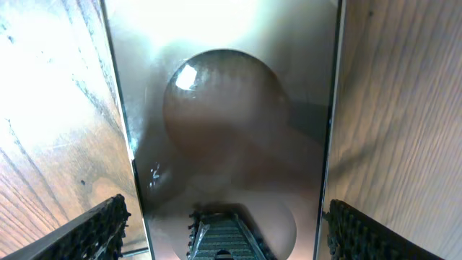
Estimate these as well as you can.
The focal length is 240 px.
side offset the phone seen at (224, 108) (centimeters; use signs: + is left): 0.6
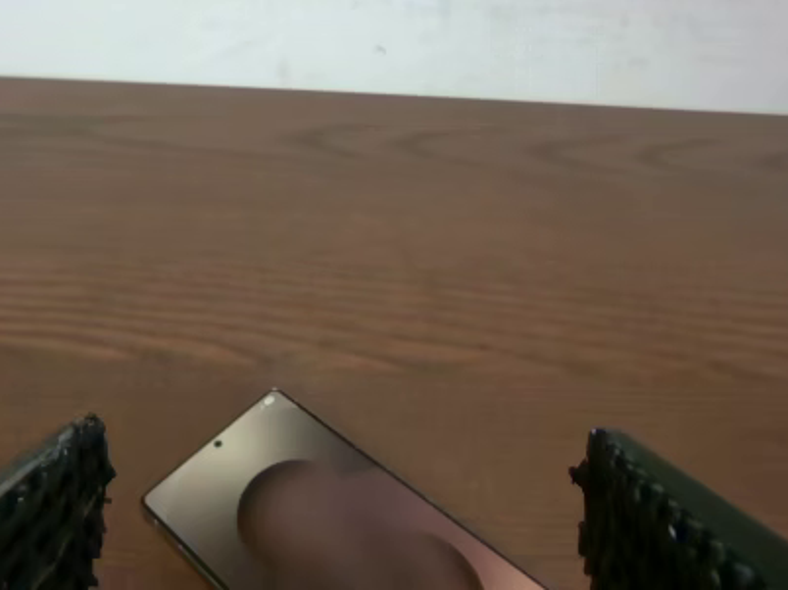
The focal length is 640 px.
side offset the phone seen at (314, 516) (centimeters; count left as positive): 1.7
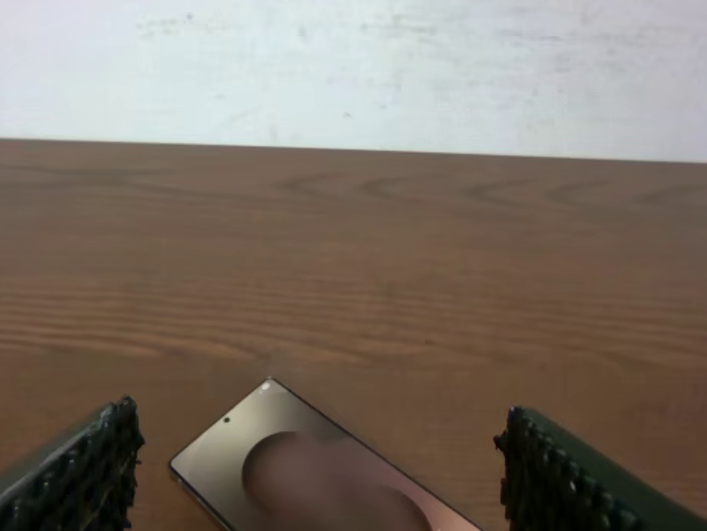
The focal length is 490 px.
side offset the phone seen at (297, 478) (centimeters; count left as positive): 1.7
